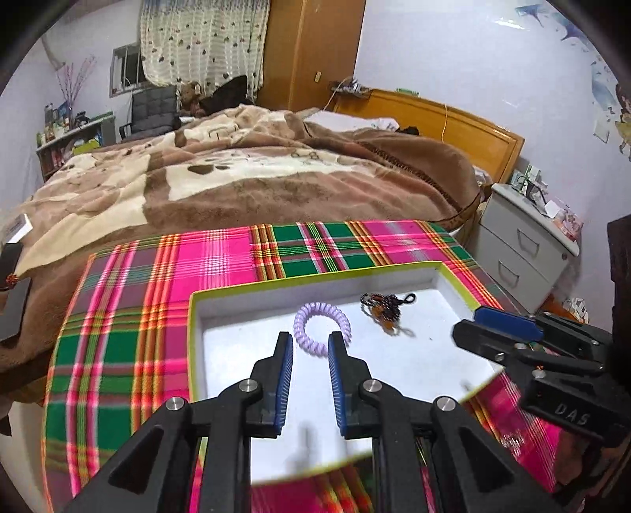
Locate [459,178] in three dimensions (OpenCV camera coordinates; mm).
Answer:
(507, -339, 678)

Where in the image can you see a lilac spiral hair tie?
(322,328)

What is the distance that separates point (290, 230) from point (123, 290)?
229 millimetres

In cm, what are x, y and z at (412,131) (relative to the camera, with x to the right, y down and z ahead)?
(49.2, -71.3, 97.0)

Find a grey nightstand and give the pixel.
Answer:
(525, 245)

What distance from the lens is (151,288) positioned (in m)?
0.220

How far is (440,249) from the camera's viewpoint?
0.356 m

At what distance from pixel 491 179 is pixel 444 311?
1070mm

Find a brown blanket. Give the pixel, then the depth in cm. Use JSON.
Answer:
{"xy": [256, 178], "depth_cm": 57.8}

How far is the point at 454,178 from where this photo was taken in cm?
68.7

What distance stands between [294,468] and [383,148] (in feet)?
3.233

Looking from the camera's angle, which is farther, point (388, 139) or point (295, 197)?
point (388, 139)

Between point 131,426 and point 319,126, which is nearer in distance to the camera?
point 131,426

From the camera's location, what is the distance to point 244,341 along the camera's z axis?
7.69 inches

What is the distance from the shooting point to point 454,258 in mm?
344

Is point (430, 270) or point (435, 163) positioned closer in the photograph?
point (430, 270)

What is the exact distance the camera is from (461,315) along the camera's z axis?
0.244m

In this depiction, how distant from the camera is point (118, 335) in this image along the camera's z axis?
0.170 m

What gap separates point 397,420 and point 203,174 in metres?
0.683

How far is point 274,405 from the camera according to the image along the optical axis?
0.072 m
